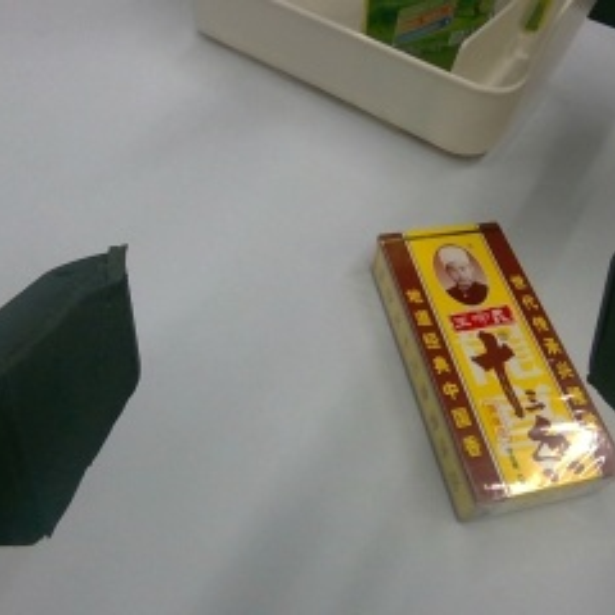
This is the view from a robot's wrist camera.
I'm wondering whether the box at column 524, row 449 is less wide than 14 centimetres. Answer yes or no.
Yes.

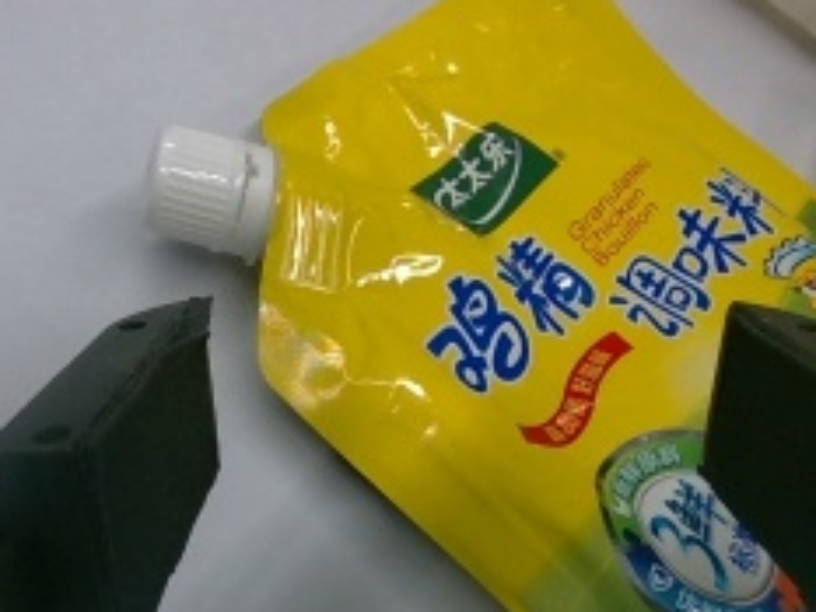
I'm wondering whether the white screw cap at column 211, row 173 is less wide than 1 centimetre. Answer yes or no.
No.

